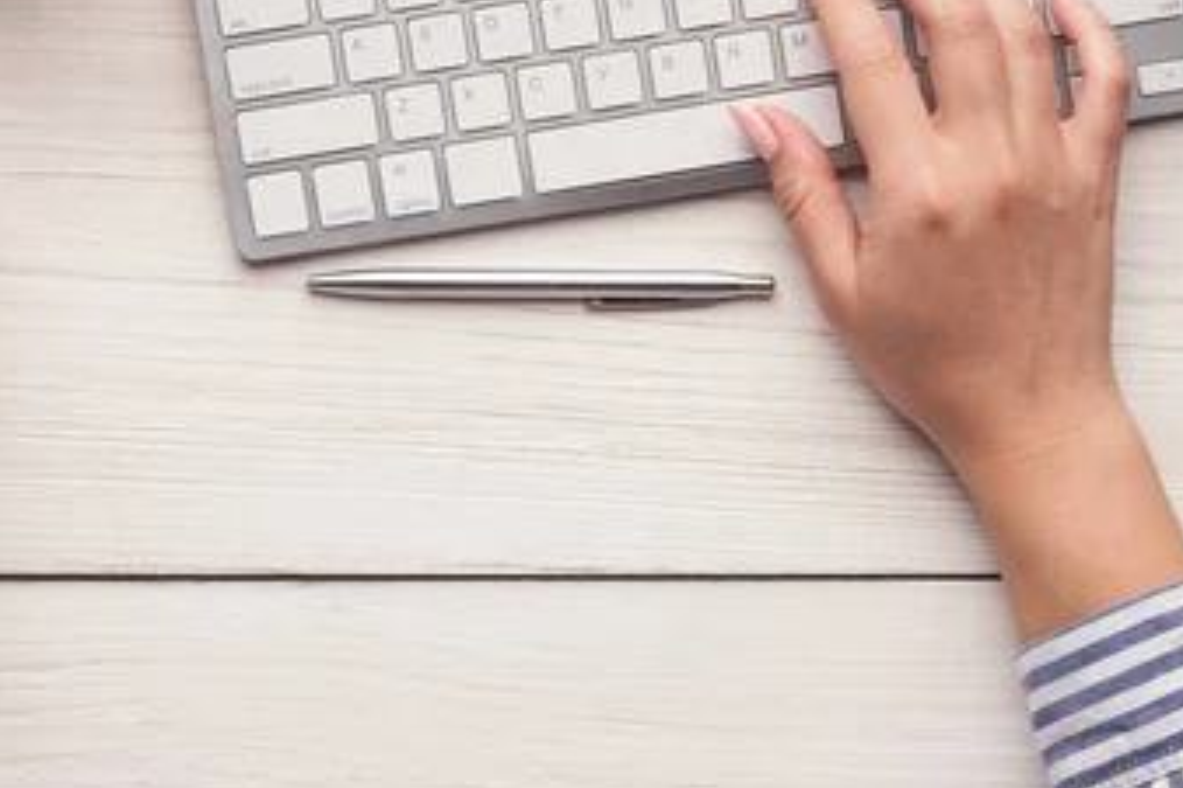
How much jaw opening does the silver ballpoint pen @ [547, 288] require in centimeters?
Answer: 0.9 centimetres
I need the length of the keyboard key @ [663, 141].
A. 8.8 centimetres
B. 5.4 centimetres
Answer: A
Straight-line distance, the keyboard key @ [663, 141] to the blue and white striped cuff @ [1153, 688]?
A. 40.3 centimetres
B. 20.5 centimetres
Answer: B
